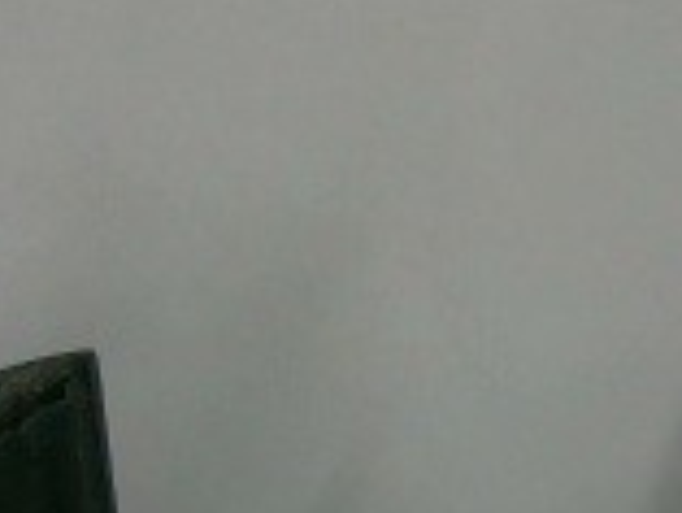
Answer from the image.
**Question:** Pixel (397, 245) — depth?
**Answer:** 15.5 cm

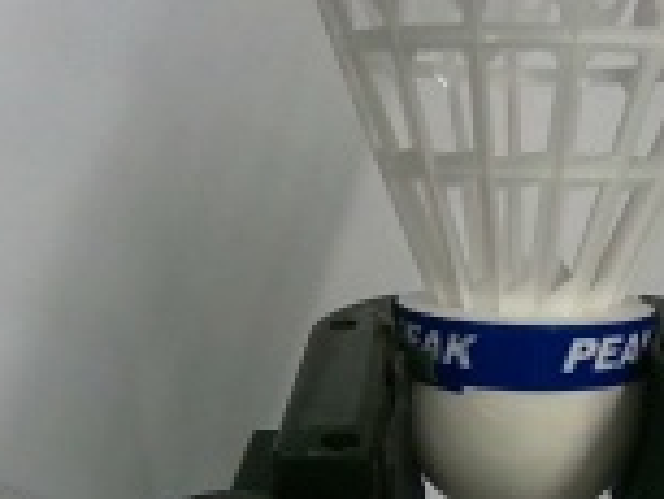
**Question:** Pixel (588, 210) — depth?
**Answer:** 8.9 cm

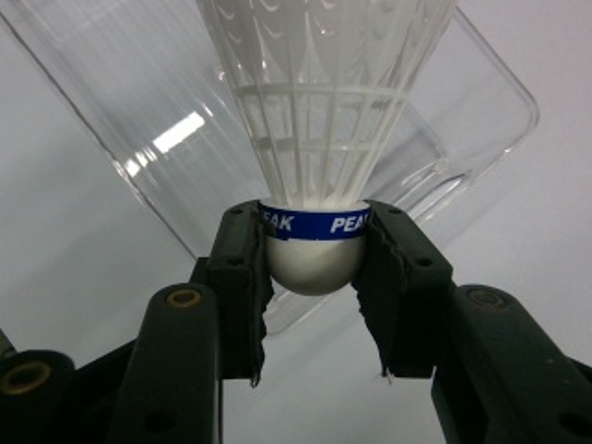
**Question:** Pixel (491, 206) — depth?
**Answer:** 25.2 cm

